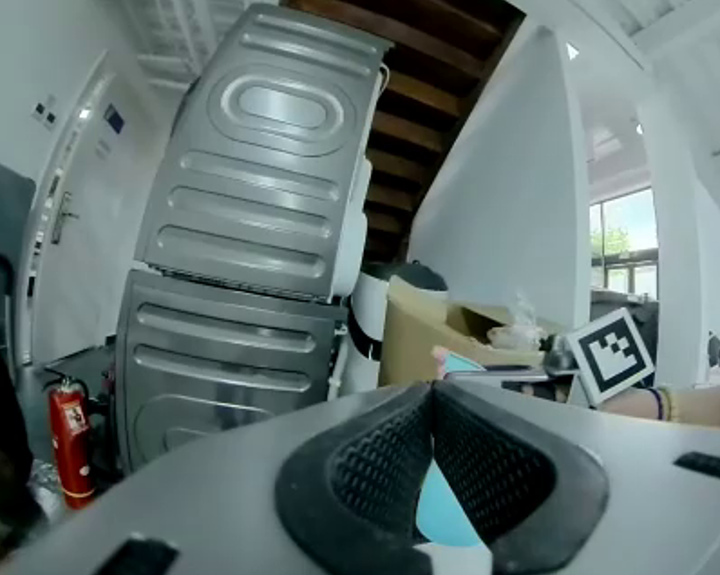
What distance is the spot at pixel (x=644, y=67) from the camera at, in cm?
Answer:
Around 68.9 cm
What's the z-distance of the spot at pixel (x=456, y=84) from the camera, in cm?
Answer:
Around 129.1 cm
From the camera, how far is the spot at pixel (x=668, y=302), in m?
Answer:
Around 0.860 m
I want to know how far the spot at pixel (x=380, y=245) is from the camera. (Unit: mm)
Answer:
Around 2403 mm
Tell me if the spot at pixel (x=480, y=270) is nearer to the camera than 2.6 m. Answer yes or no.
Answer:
Yes
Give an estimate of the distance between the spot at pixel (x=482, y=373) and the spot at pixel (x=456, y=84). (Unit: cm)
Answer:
Around 172.9 cm
